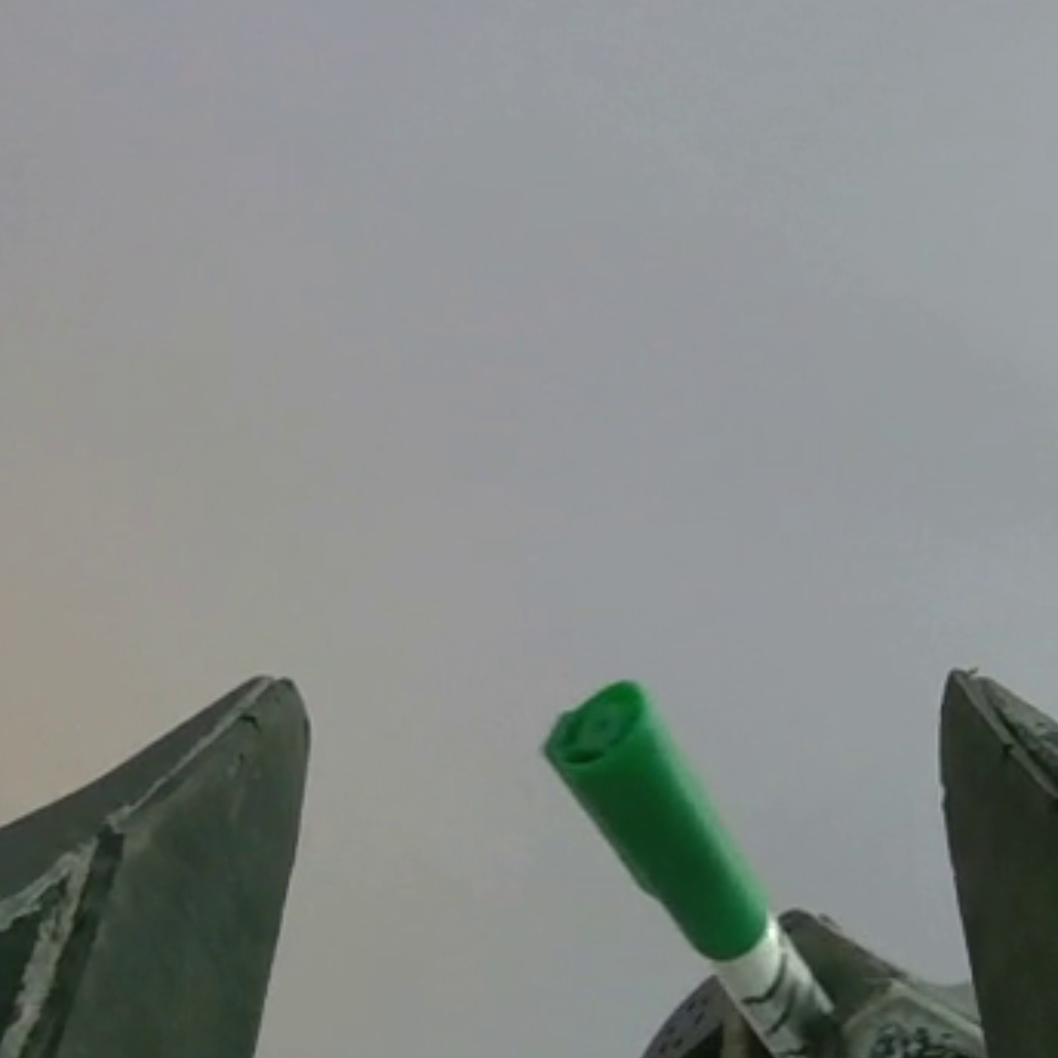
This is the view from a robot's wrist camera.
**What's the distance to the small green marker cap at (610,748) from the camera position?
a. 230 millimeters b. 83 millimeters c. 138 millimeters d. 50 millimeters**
c. 138 millimeters

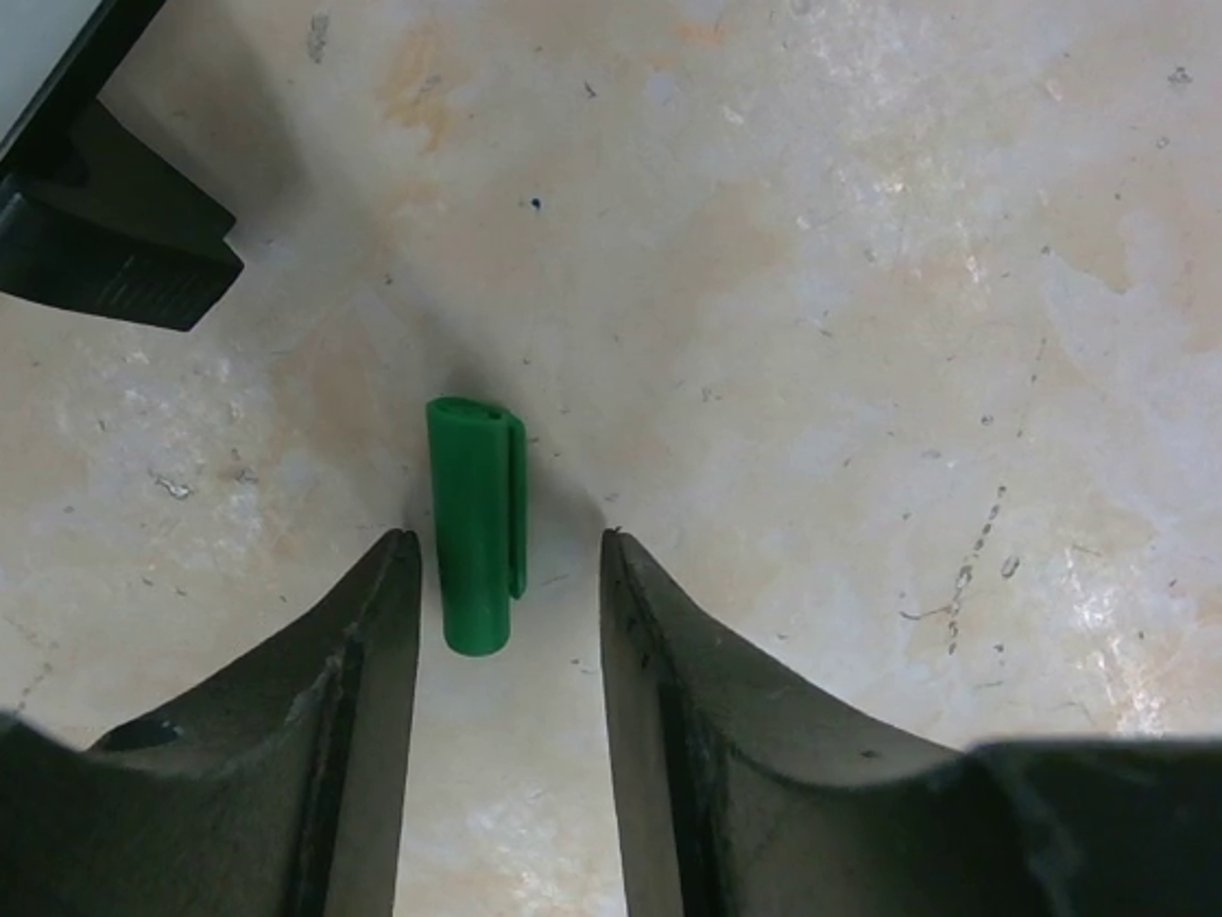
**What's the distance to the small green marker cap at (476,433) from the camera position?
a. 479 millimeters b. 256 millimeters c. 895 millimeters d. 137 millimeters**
d. 137 millimeters

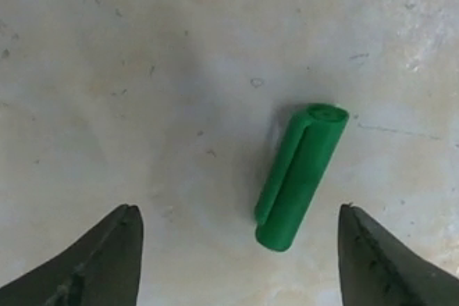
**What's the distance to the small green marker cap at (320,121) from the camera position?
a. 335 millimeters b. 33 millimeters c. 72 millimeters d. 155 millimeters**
d. 155 millimeters

